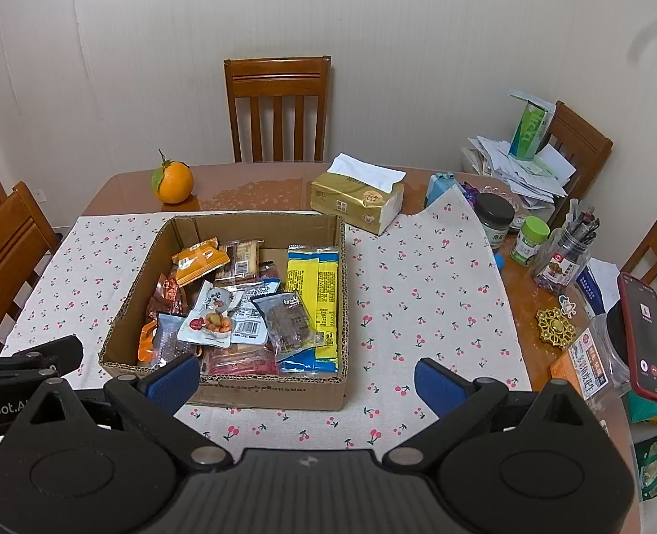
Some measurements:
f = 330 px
Prompt: Which is more close to camera, point [118, 148] or point [525, 518]?
Response: Pretty sure it's point [525, 518].

Prompt: Find which of point [235, 142] and point [349, 253] lies farther from the camera.
Response: Point [235, 142] is farther.

Prompt: I'd like the distance from the camera to point [271, 91]. In cm, please.
Response: The camera is 106.8 cm from point [271, 91].

Prompt: Point [580, 374] is how far from the camera (cm)?
Response: It's roughly 29.1 cm from the lens.

Prompt: Find the depth of point [313, 198]. In cm, please.
Response: I'd say 55.0 cm.

